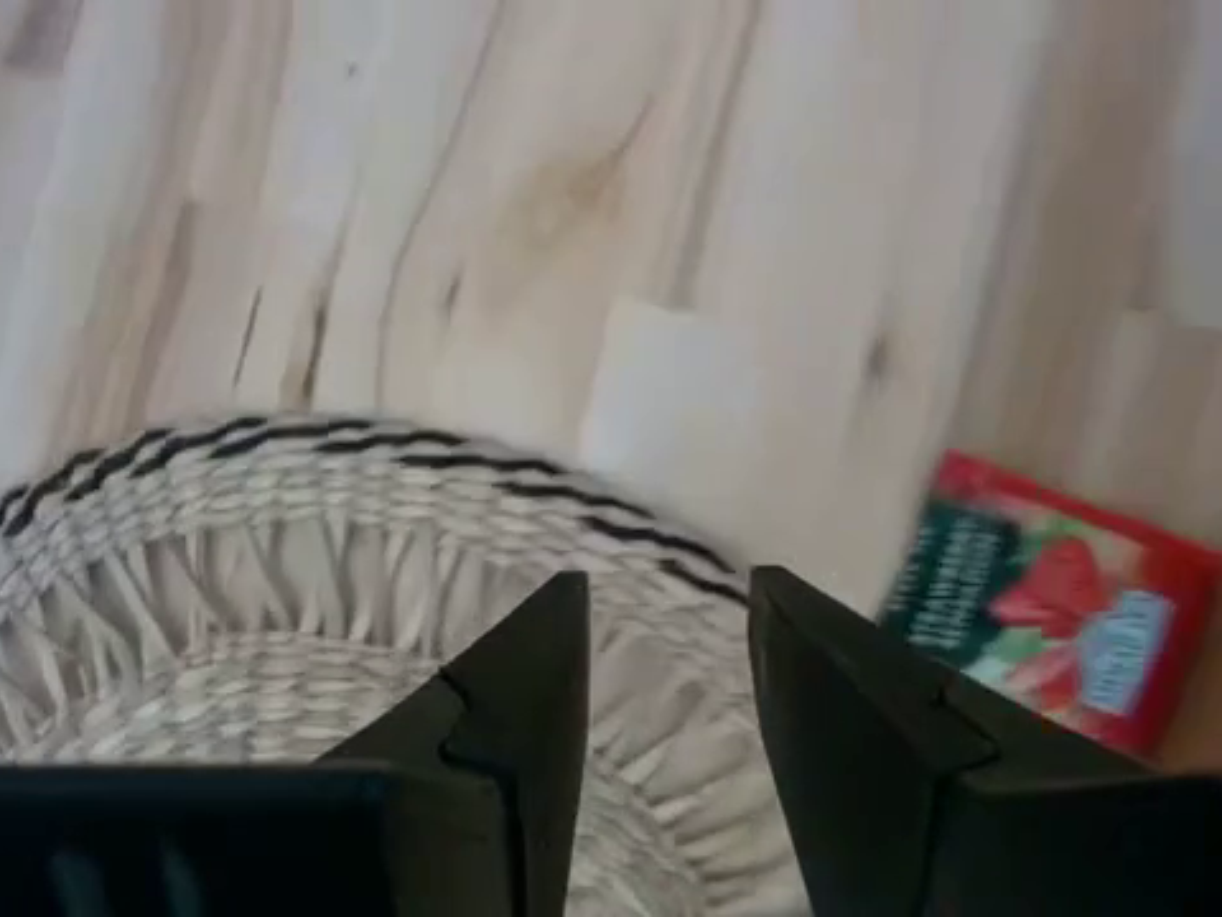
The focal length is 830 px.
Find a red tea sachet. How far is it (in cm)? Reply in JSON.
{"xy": [1057, 604], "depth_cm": 20.8}
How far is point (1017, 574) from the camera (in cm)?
20.9
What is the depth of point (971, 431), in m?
0.214
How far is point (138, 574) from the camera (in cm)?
22.8
